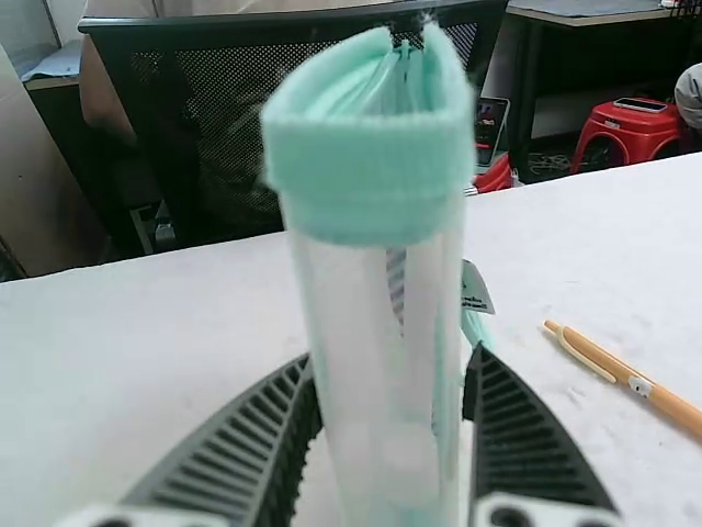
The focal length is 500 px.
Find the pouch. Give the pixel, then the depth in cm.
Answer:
(378,276), 8.8 cm

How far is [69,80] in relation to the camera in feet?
3.521

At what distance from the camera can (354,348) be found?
9.9 cm

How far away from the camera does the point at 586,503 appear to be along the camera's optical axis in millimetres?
75

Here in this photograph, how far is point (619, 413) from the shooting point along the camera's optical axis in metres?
0.261

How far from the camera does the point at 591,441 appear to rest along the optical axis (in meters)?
0.247

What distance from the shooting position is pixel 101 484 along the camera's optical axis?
0.797 feet

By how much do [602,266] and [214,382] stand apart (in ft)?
0.904

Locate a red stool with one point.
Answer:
[631,122]

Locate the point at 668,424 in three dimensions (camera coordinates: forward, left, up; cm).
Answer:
(25.6, -16.9, -8.5)

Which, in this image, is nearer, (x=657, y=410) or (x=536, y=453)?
(x=536, y=453)

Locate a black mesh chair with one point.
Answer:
[199,122]

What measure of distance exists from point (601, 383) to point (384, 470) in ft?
0.695

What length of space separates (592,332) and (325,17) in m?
0.424

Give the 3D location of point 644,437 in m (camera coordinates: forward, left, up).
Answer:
(0.249, -0.152, -0.089)

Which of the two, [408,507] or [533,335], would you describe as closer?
[408,507]

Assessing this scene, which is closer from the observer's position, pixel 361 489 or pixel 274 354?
pixel 361 489

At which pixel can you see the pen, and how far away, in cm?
(620, 372), 27.8 cm

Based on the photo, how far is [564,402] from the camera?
10.52 inches

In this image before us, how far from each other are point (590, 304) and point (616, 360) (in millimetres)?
54

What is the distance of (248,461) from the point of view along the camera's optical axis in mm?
88
